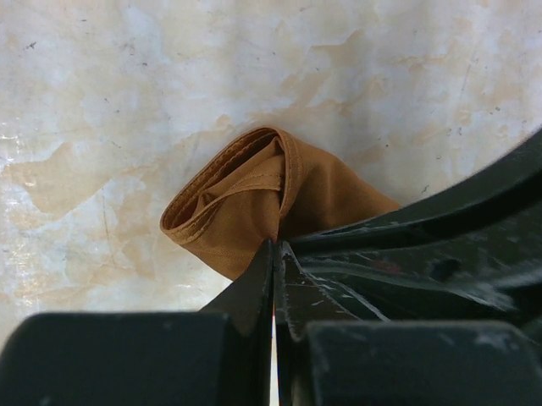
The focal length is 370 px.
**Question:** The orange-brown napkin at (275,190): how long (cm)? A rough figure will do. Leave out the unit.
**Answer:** 8

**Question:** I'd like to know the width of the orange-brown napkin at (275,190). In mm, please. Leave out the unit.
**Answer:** 53

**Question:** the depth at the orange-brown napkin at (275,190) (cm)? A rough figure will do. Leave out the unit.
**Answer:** 15

